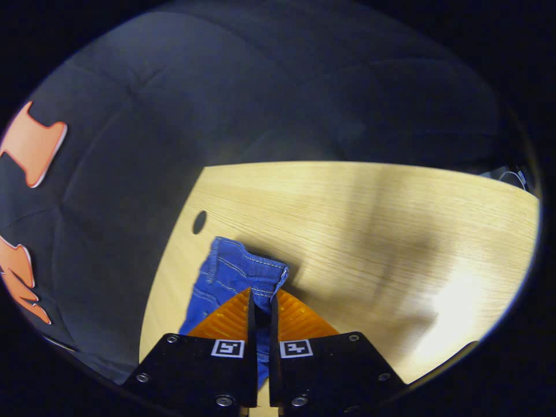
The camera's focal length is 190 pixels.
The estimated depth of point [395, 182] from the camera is 0.136 m.
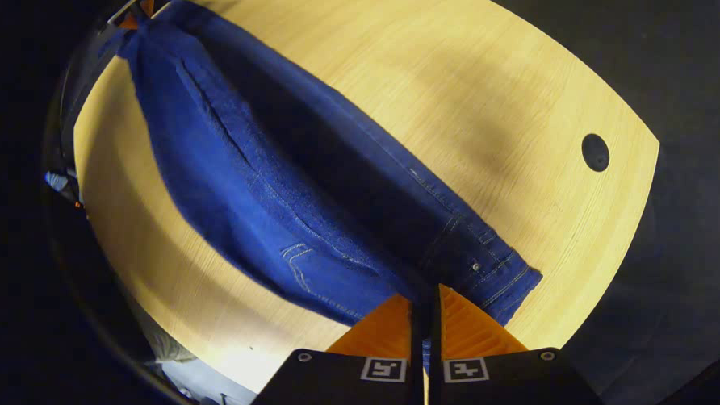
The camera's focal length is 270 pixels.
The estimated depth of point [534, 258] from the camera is 0.214 m.
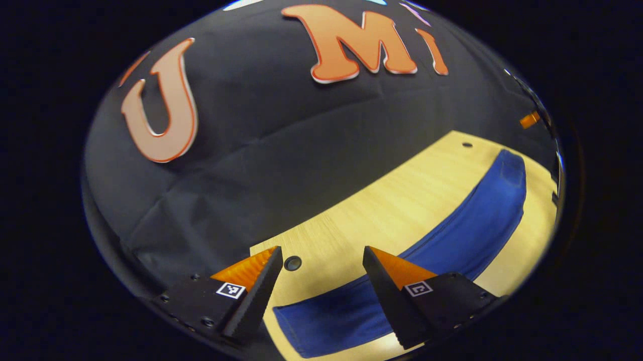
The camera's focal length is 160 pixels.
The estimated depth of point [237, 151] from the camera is 0.289 m.
